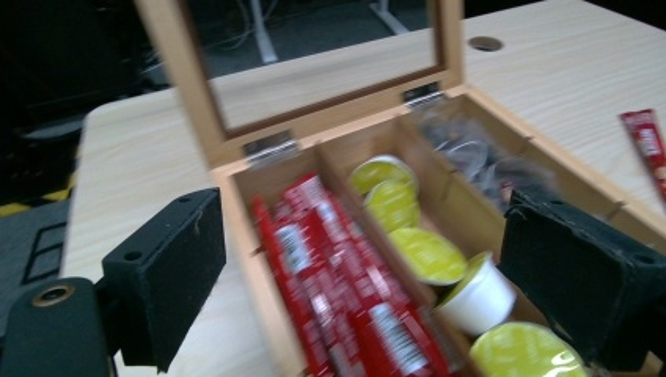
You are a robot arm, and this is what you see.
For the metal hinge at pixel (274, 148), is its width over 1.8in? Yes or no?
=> No.
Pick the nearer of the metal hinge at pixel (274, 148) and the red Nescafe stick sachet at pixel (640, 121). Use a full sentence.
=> Of the metal hinge at pixel (274, 148) and the red Nescafe stick sachet at pixel (640, 121), the lower depth value goes to the metal hinge.
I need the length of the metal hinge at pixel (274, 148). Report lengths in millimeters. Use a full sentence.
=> Measured end to end, the metal hinge at pixel (274, 148) is approximately 36mm.
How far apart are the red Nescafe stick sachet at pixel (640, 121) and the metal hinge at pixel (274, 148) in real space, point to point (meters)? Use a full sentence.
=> A string stretched from the red Nescafe stick sachet at pixel (640, 121) to the metal hinge at pixel (274, 148) would measure 0.378m.
